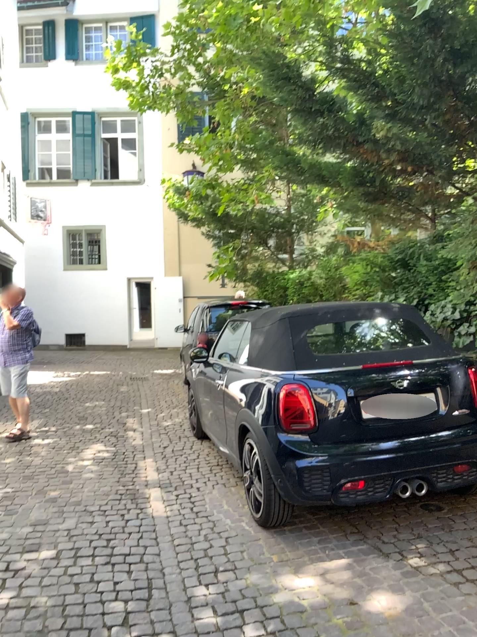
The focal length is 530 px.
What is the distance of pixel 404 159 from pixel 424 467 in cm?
288

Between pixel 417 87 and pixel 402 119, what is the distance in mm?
506

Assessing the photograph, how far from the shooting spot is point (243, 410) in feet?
12.4

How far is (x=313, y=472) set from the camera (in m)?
3.11

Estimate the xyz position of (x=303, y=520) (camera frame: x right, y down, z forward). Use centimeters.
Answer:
(42, 134, 351)

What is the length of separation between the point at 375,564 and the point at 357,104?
3.67 m

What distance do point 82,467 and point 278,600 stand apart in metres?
2.65

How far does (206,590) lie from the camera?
2.70m

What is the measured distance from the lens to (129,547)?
3223mm

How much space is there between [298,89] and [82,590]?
173 inches

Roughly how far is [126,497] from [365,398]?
2.00 m

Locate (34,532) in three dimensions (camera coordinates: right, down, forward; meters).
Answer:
(-1.32, 1.39, 3.42)

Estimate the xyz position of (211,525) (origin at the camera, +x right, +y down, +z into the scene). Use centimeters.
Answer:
(-19, 138, 353)

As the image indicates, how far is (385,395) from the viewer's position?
3.28 meters

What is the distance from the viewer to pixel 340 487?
3.13 m

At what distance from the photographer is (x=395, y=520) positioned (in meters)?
3.39

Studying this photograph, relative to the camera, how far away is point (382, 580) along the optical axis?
2.71 meters

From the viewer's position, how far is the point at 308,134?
4.98 m
